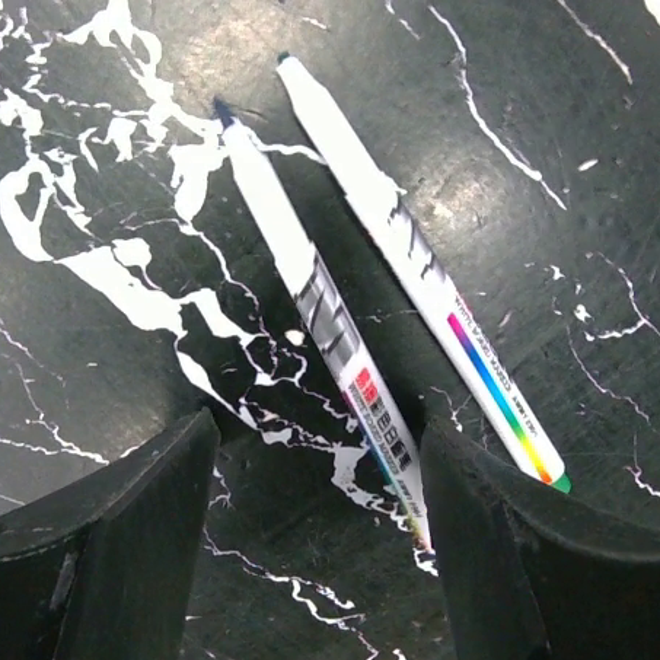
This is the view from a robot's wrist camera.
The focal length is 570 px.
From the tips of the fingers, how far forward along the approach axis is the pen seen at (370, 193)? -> Looks like 24 millimetres.
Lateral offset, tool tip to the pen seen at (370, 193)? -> Just about 12 millimetres to the right.
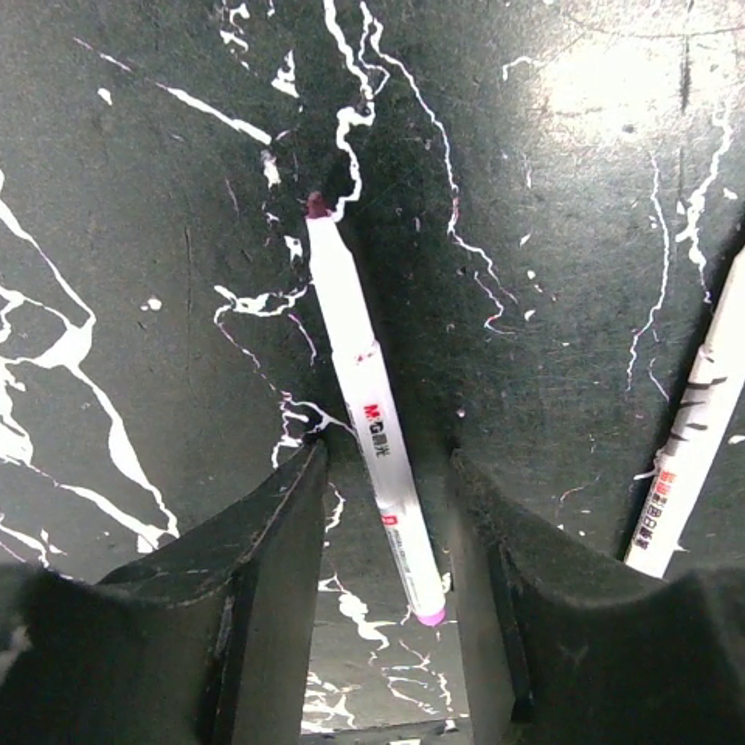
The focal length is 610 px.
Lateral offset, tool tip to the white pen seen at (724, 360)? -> Just about 68 millimetres to the right.
